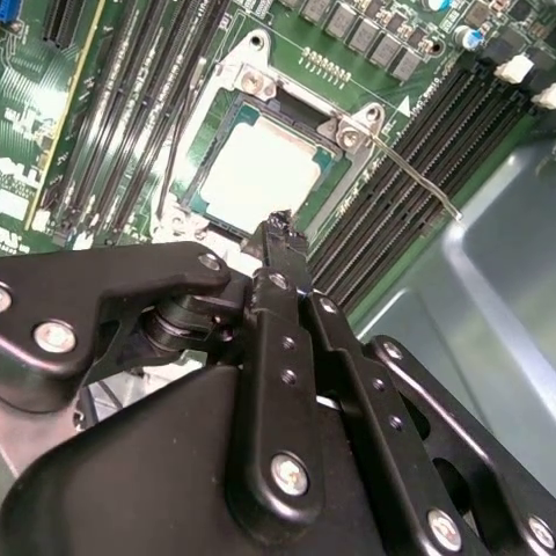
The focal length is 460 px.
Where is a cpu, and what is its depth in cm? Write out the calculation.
Location: (260, 170)
Endpoints: (233, 224), (289, 131)
Size in the image = √((289 − 233)² + (224 − 131)²) = 109 px
True size ≈ 4.8 cm
Depth = focal length × true size / size in the image = 460 × 4.8 / 109 = 20.3 cm
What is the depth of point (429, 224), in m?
0.217
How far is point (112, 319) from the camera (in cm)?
9.3
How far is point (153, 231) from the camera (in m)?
0.220
